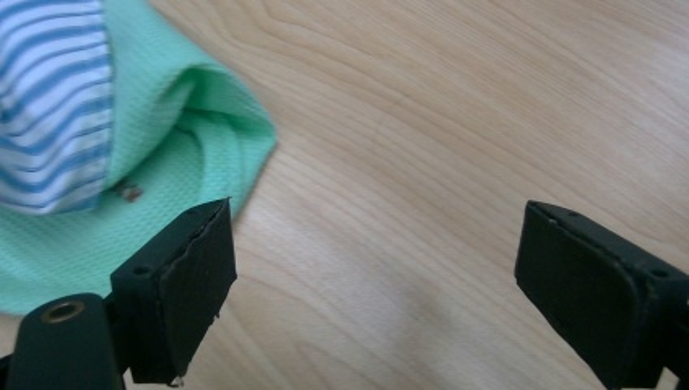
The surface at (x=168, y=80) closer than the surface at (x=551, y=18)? Yes
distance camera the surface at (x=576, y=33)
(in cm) Around 21.1 centimeters
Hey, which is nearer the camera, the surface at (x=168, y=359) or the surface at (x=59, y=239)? The surface at (x=168, y=359)
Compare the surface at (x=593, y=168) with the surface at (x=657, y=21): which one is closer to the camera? The surface at (x=593, y=168)
